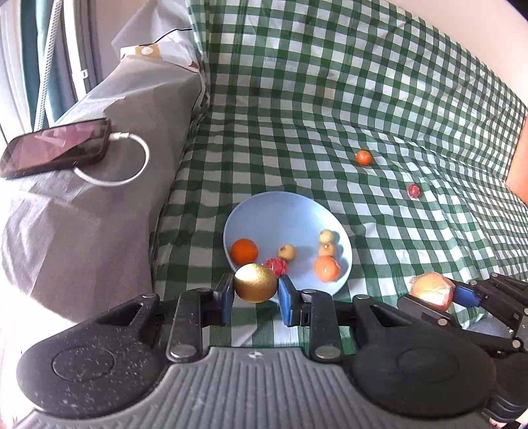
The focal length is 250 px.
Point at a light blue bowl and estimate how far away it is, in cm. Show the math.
Pixel: (274, 219)
Opposite edges: (226, 221), (352, 257)
Apparent size = sqrt((352 - 226)^2 + (257 - 221)^2) = 131 px
True size: about 19.4 cm
Depth = focal length * true size / apparent size = 250 * 19.4 / 131 = 37.0 cm
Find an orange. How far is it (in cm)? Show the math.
Pixel: (244, 250)
Opposite edges: (234, 261), (253, 242)
Apparent size = sqrt((253 - 234)^2 + (261 - 242)^2) = 27 px
True size: about 3.6 cm
Depth = focal length * true size / apparent size = 250 * 3.6 / 27 = 33.3 cm
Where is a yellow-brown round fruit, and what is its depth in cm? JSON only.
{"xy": [255, 282], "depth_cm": 13.9}
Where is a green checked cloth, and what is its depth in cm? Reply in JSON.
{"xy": [310, 82], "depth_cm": 57.5}
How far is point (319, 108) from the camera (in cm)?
62.0
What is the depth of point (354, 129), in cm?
61.7
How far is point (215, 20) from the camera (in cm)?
45.8
